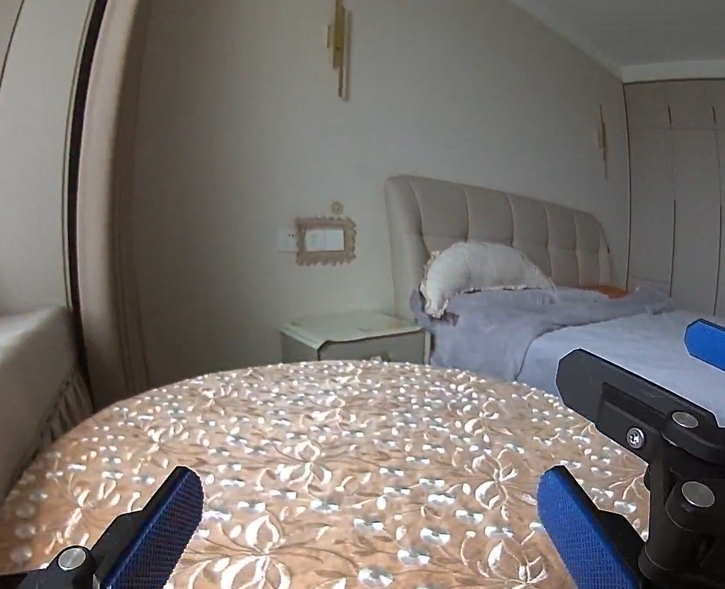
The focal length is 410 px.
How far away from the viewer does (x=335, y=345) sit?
1.37 meters

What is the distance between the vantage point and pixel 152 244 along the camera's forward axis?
1.34 metres

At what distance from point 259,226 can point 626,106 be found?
3.46 m

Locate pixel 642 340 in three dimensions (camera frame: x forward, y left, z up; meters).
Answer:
(1.132, -0.925, -0.116)

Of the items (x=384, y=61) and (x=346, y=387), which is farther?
(x=384, y=61)

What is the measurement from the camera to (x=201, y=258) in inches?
57.04

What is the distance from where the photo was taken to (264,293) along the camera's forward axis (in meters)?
1.59

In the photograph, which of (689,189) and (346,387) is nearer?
(346,387)

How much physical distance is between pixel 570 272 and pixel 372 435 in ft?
7.64

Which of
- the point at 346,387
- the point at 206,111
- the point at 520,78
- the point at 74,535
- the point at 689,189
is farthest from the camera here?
the point at 689,189

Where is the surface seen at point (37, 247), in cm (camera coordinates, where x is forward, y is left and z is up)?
(82.8, 84.2, 16.3)

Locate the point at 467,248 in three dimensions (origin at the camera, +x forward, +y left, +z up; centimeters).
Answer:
(175.2, -45.1, 20.8)

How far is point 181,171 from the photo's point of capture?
136.8cm

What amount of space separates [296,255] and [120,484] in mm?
1350

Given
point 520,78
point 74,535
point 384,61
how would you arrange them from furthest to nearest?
point 520,78 → point 384,61 → point 74,535

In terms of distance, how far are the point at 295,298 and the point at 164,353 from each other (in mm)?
566

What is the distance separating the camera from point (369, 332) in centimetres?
147.6

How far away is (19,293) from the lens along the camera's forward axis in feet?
2.66

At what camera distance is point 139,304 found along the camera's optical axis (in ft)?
4.36

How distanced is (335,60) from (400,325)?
1.19 meters

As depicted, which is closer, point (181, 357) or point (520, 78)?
point (181, 357)

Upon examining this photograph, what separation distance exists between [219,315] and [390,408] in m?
1.11

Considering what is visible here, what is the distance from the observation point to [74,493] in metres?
0.31
